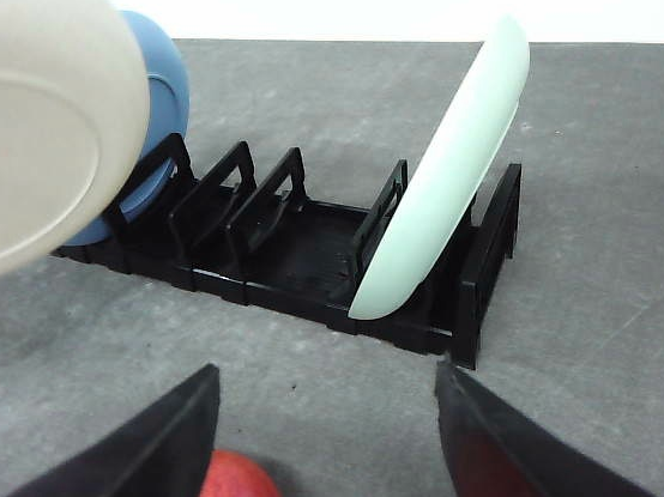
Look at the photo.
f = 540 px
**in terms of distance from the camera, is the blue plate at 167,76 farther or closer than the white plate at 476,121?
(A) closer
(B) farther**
(B)

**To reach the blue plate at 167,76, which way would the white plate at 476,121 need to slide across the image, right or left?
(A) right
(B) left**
(B)

